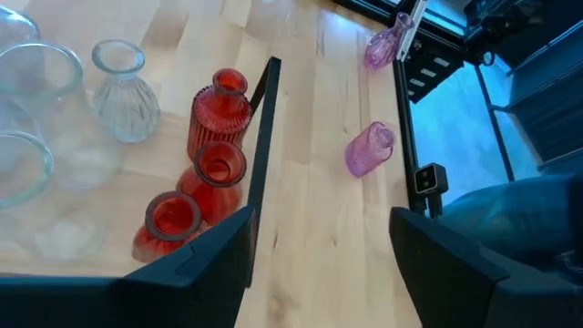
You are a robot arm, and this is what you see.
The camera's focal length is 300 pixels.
The ribbed pink vase at pixel (369, 149) is located 0.35 m from the end effector's fingertips.
